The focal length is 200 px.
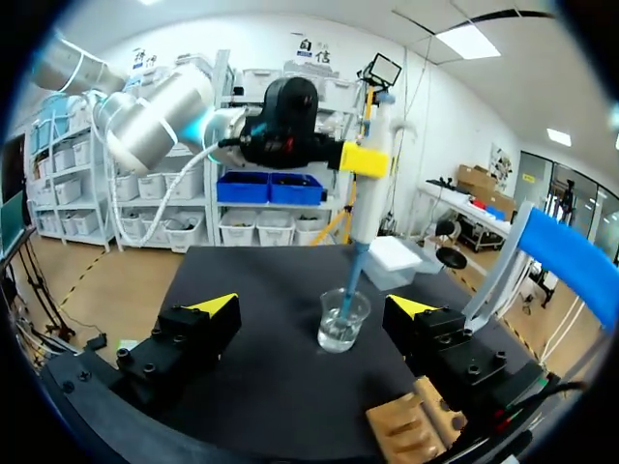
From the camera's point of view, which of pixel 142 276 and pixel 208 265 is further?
pixel 142 276

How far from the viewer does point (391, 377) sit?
0.219 meters

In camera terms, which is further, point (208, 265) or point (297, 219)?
point (297, 219)

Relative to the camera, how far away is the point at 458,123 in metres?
2.293

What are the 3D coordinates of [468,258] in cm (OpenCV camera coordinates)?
(175.8, 37.7, 180.5)

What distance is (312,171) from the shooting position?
2.152m

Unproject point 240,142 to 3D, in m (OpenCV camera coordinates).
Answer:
(-0.087, -0.098, 0.217)

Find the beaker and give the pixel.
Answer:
[342,324]

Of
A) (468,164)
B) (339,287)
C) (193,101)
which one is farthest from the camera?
(468,164)

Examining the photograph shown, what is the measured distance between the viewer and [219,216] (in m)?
1.617

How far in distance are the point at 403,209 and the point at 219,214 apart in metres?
2.283

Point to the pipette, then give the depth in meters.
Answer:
(369, 199), 0.183 meters

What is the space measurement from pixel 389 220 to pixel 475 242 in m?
1.521

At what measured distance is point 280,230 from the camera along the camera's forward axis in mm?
1668

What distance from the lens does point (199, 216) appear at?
5.528 feet

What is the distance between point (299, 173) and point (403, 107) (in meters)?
1.565

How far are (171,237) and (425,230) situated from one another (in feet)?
9.681

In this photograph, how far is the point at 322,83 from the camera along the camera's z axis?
1.385m

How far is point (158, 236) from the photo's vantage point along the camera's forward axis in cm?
148.2
